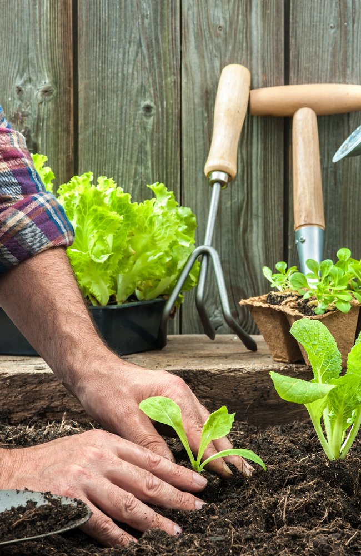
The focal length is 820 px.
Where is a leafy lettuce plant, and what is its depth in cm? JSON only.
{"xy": [125, 239], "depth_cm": 82.4}
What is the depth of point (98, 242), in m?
0.808
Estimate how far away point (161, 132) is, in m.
0.966
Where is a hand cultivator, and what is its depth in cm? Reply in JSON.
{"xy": [219, 180], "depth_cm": 87.9}
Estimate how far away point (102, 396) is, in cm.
61.8
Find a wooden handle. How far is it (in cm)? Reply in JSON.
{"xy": [306, 170], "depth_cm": 89.1}
